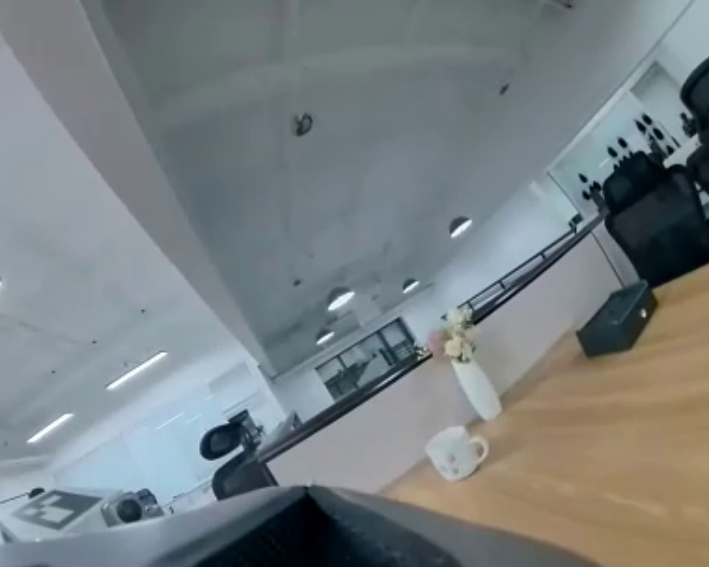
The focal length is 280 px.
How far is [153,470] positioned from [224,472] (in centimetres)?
475.9

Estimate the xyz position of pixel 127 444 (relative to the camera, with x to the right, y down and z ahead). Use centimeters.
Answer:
(-414.5, 281.6, 358.3)

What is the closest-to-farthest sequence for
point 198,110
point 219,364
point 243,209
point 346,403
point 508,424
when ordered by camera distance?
point 508,424, point 346,403, point 198,110, point 243,209, point 219,364

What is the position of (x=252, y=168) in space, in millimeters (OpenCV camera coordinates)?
(-1089, -1320, 3024)

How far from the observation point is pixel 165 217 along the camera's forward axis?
1193 mm

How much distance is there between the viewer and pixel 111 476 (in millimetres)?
3218

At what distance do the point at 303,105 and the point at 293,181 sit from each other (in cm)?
99.9

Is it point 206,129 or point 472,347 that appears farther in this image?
point 206,129

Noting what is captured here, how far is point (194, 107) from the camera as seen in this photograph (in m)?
2.08

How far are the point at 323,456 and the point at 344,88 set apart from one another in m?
3.42

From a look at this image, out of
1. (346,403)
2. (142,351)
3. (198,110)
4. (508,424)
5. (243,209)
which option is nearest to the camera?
(508,424)

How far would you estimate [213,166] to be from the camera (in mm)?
2684

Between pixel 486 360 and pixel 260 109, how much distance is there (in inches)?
112.07

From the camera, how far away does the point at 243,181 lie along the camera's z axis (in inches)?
121.26

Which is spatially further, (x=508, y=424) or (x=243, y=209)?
(x=243, y=209)

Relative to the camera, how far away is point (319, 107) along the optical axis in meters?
2.94

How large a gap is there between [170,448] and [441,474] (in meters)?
5.33

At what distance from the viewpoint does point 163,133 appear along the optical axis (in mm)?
2050

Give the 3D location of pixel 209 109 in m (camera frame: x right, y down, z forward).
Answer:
(-1.185, -1.592, 2.181)

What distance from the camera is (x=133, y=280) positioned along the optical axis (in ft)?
9.84

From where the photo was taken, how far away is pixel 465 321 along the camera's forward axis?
72.8 cm

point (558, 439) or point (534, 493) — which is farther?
point (558, 439)

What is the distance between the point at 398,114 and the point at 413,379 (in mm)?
3837
